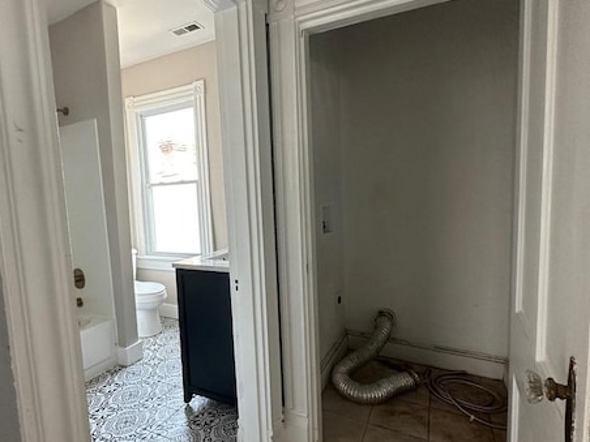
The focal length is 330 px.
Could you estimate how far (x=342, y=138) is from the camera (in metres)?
2.52

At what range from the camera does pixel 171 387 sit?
6.97 feet

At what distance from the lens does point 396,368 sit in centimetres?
237

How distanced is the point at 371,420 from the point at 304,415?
0.53 metres

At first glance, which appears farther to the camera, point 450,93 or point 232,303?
point 450,93

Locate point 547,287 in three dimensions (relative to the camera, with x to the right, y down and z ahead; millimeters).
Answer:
(519, 141, 737)

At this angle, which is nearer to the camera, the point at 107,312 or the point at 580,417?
the point at 580,417

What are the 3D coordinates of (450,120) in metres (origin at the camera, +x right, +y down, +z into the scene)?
(0.99, -0.64, 2.26)

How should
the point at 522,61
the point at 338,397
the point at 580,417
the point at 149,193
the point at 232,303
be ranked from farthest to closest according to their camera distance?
the point at 149,193 > the point at 338,397 > the point at 232,303 > the point at 522,61 > the point at 580,417

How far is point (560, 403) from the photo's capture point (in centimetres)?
59

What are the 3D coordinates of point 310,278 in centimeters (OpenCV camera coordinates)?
(6, 26, 149)

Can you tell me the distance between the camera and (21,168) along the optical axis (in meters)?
0.50

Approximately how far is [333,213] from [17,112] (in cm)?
198

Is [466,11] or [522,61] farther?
[466,11]

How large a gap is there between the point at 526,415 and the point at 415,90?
1995mm

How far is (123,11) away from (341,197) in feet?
6.95

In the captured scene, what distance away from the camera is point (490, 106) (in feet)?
7.11

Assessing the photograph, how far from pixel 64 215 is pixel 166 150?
123 inches

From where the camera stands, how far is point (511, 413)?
1.15 m

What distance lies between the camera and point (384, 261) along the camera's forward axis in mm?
2498

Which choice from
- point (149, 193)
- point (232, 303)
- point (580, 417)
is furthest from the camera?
point (149, 193)

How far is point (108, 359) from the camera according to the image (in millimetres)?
2345

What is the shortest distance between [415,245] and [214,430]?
174 cm
